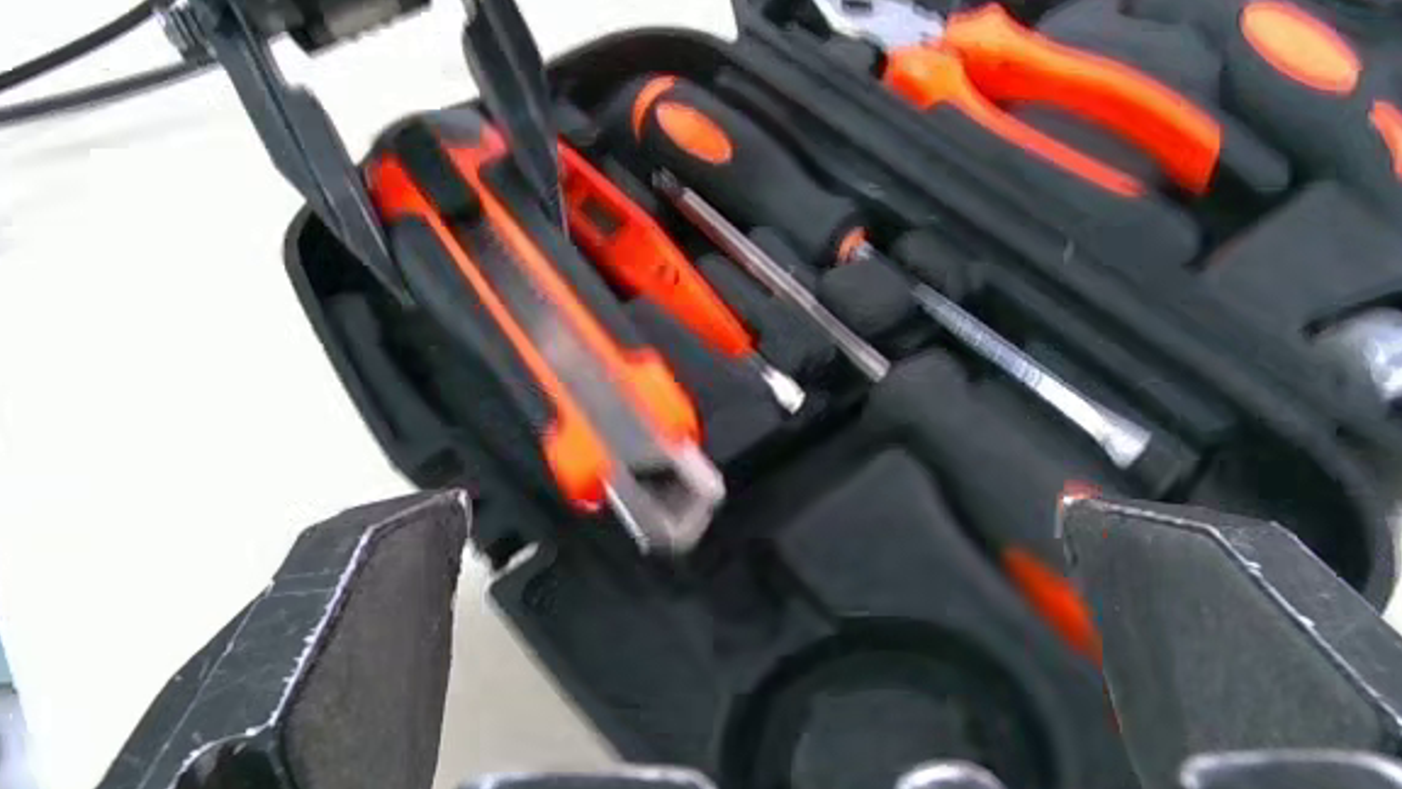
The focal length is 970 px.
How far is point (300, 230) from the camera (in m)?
0.245
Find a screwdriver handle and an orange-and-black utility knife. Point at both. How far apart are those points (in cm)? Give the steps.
Screwdriver handle: at (690, 132), depth ~ 26.0 cm
Orange-and-black utility knife: at (483, 256), depth ~ 22.0 cm
Gap across the image ~ 6.4 cm
Depth gap = 26.0 - 22.0 = 4.0 cm
Distance = sqrt(gap across the image**2 + depth gap**2) = sqrt(6.4**2 + 4.0**2) = 7.5 cm
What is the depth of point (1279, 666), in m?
0.066
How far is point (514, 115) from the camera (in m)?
0.231
